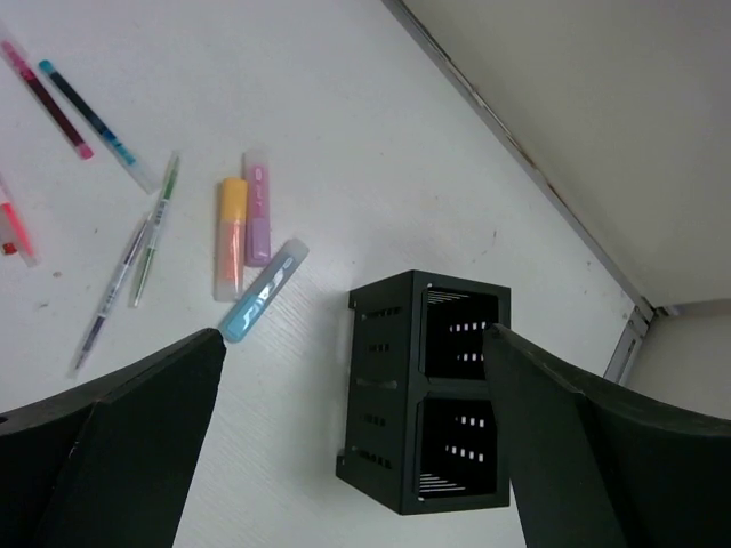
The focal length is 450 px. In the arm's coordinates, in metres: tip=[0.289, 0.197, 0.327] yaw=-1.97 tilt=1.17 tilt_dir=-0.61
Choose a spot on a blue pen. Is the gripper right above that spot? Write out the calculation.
Blue pen: pixel (130, 162)
Spot straight below the gripper: (218, 372)
Gap right in the image ≈ -0.090 m
Gap up in the image ≈ 0.182 m
Image right, in the arm's axes = (cos(yaw), sin(yaw)) = (cos(-1.97), sin(-1.97)) = (-0.389, -0.921)
Image up, in the arm's axes = (-sin(yaw), cos(yaw)) = (0.921, -0.389)
Move = gap right × image right + gap up × image up = -0.090 × (-0.389, -0.921) + 0.182 × (0.921, -0.389) = (0.203, 0.012) m
New position = tip + move = (0.289, 0.197) + (0.203, 0.012) = (0.492, 0.209) m
Distance to move = √(0.203² + 0.012²) = 0.203 m
Lined up (within 0.02 m)? 0.203 ≥ 0.02, so no
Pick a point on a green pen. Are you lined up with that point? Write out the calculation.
Green pen: pixel (174, 166)
Spot straight below the gripper: (218, 372)
Gap right in the image ≈ -0.054 m
Gap up in the image ≈ 0.189 m
Image right, in the arm's axes = (cos(yaw), sin(yaw)) = (cos(-1.97), sin(-1.97)) = (-0.389, -0.921)
Image up, in the arm's axes = (-sin(yaw), cos(yaw)) = (0.921, -0.389)
Move = gap right × image right + gap up × image up = -0.054 × (-0.389, -0.921) + 0.189 × (0.921, -0.389) = (0.195, -0.024) m
New position = tip + move = (0.289, 0.197) + (0.195, -0.024) = (0.484, 0.173) m
Distance to move = √(0.195² + (-0.024)²) = 0.196 m
Lined up (within 0.02 m)? 0.196 ≥ 0.02, so no
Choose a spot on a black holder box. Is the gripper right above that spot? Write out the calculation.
Black holder box: pixel (412, 422)
Spot straight below the gripper: (218, 372)
Gap right in the image ≈ 0.129 m
Gap up in the image ≈ -0.042 m
Image right, in the arm's axes = (cos(yaw), sin(yaw)) = (cos(-1.97), sin(-1.97)) = (-0.389, -0.921)
Image up, in the arm's axes = (-sin(yaw), cos(yaw)) = (0.921, -0.389)
Move = gap right × image right + gap up × image up = 0.129 × (-0.389, -0.921) + (-0.042) × (0.921, -0.389) = (-0.089, -0.102) m
New position = tip + move = (0.289, 0.197) + (-0.089, -0.102) = (0.200, 0.095) m
Distance to move = √((-0.089)² + (-0.102)²) = 0.135 m
Lined up (within 0.02 m)? 0.135 ≥ 0.02, so no
